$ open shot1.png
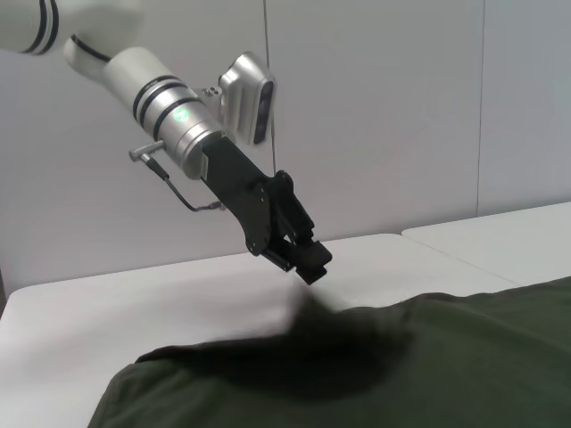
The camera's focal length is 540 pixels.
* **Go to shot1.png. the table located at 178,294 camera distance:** 681 millimetres
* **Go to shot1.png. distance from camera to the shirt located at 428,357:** 479 millimetres
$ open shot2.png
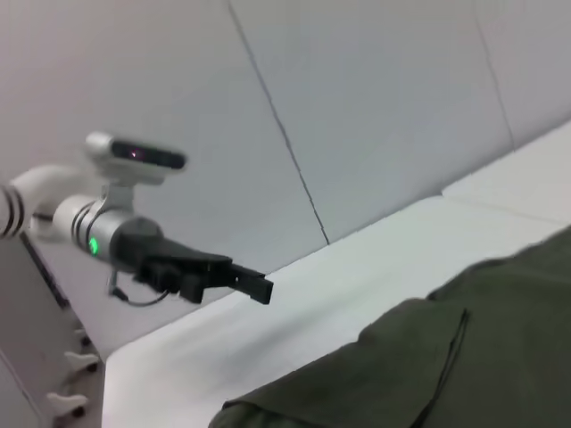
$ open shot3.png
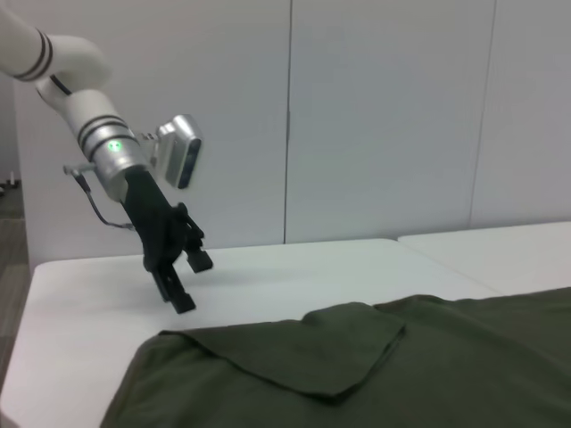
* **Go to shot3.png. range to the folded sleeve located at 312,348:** 539 millimetres
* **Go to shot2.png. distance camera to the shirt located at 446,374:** 468 millimetres
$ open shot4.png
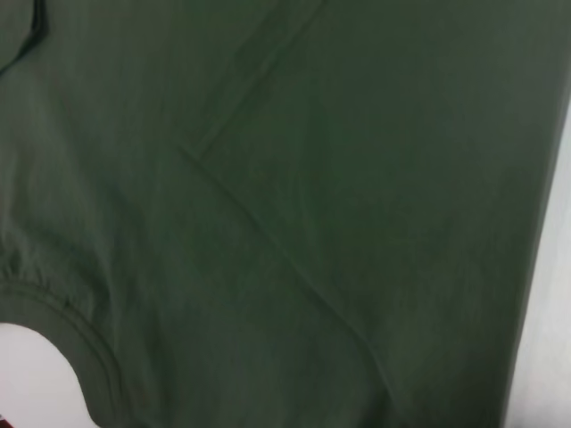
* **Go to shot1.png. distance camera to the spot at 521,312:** 570 millimetres
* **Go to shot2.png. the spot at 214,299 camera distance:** 850 millimetres
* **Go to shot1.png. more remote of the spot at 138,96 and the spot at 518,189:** The spot at 518,189
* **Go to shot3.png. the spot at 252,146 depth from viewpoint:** 863 millimetres
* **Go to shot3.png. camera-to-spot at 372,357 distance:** 526 millimetres
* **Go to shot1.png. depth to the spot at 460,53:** 899 millimetres
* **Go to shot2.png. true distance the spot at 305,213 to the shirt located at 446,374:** 442 millimetres
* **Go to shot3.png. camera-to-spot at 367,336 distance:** 569 millimetres
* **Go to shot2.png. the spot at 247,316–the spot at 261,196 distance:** 193 millimetres
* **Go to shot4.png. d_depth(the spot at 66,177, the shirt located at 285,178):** 86 millimetres
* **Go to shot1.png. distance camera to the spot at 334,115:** 845 millimetres
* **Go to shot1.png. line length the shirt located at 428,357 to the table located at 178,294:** 332 millimetres
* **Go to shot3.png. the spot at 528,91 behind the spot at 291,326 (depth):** 440 millimetres
